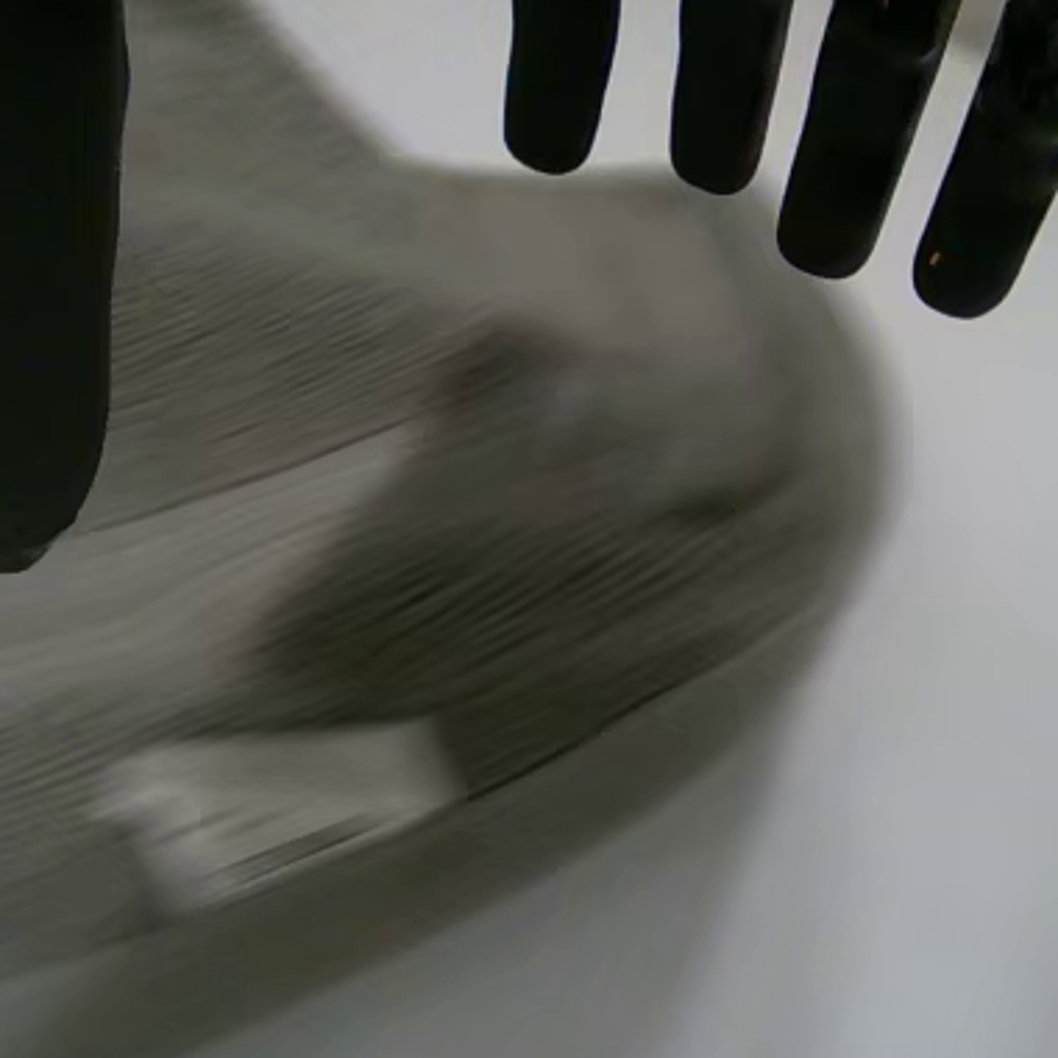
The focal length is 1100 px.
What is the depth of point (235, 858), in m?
0.183
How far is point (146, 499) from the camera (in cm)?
23.1
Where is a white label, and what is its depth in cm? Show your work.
Location: (265, 808)
Opposite edges: (132, 844), (445, 735)
Apparent size = √((445 − 132)² + (844 − 735)²) = 331 px
True size ≈ 5.8 cm
Distance from the camera = focal length × true size / apparent size = 1100 × 5.8 / 331 = 19.3 cm
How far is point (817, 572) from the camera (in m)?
0.272
